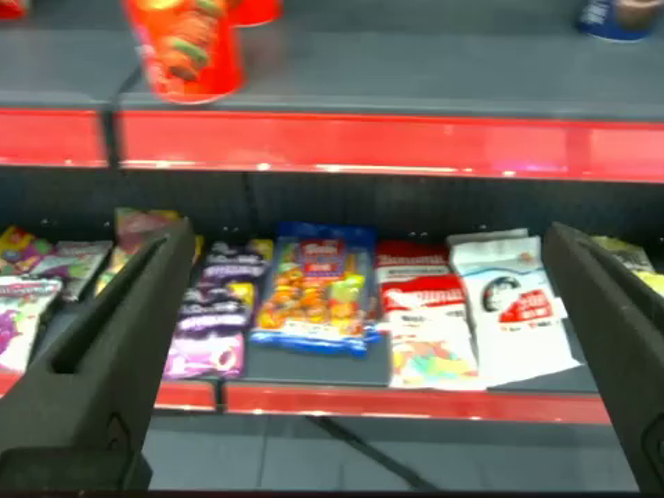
point (418, 306) z distance from camera: 64.7 centimetres
distance camera to point (378, 370): 61.9 centimetres
Euclidean distance point (418, 306) to point (215, 91): 42.9 centimetres
point (399, 284) camera depth: 68.1 centimetres
